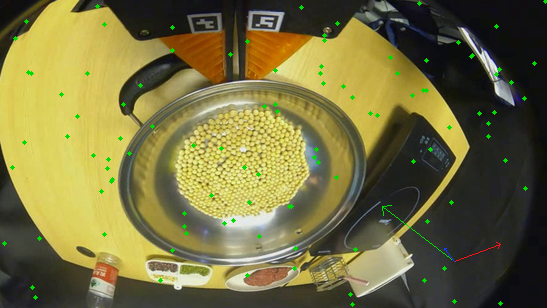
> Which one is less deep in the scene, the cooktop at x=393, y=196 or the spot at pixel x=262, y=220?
Going with the spot at pixel x=262, y=220.
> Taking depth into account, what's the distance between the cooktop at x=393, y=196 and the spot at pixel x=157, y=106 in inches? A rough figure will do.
Straight line: 16 inches.
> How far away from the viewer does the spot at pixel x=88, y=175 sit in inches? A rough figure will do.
8 inches, roughly.
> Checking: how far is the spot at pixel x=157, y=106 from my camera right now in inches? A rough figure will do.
Its depth is about 7 inches.
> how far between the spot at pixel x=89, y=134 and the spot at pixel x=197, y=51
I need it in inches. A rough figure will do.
About 8 inches.
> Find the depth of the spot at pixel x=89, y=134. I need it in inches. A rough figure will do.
It's 7 inches away.
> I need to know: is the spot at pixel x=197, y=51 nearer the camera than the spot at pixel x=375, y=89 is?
Yes.
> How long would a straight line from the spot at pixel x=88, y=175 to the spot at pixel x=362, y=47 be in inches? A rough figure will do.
That's roughly 17 inches.
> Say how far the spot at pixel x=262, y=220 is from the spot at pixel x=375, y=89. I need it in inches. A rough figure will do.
Looks like 11 inches.
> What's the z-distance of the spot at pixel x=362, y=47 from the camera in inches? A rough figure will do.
8 inches.
